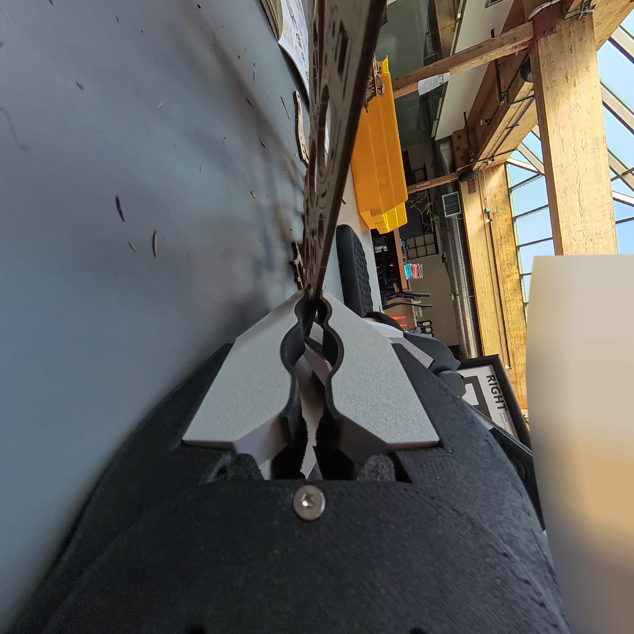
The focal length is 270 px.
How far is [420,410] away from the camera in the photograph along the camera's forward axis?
0.235ft

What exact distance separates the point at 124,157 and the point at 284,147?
0.518 ft

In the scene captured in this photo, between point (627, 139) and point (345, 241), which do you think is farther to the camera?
point (627, 139)

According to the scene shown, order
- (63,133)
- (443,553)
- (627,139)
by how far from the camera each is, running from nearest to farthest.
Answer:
(443,553)
(63,133)
(627,139)

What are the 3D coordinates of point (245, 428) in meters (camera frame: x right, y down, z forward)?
(-0.018, 0.028, 0.067)

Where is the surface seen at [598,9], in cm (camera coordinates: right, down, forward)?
(342.6, -374.8, 323.7)

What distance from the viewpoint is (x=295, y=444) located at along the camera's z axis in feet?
0.473

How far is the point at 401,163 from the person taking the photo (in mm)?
527

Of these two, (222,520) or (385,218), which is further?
(385,218)

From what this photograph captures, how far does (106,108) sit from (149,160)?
0.049 feet

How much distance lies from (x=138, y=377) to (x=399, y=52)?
7.182m

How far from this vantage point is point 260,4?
200 mm

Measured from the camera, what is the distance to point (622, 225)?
490.2 centimetres

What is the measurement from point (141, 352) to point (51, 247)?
0.032 m

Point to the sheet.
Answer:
(329, 137)

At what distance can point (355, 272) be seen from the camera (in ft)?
1.066

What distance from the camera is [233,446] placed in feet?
0.209

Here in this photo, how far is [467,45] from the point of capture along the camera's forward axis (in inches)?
195.26
